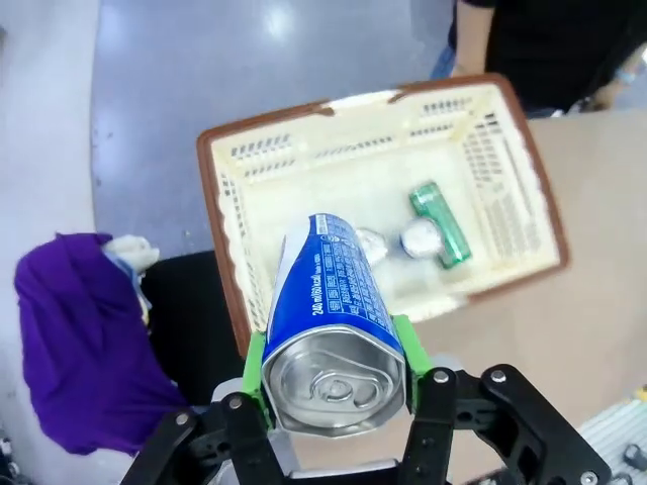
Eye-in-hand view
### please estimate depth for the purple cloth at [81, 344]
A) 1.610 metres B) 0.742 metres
B) 0.742 metres

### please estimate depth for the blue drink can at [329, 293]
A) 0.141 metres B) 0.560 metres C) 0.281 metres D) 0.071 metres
A) 0.141 metres

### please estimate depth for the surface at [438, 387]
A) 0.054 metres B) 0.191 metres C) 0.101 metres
C) 0.101 metres

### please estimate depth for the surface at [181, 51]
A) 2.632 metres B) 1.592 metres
B) 1.592 metres

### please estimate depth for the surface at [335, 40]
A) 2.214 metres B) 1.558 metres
B) 1.558 metres

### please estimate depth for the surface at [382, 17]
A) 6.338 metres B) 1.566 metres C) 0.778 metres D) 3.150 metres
B) 1.566 metres

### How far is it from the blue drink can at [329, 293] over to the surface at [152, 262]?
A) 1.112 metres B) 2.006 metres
A) 1.112 metres

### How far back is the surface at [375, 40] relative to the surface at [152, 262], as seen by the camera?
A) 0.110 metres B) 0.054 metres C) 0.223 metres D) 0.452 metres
D) 0.452 metres

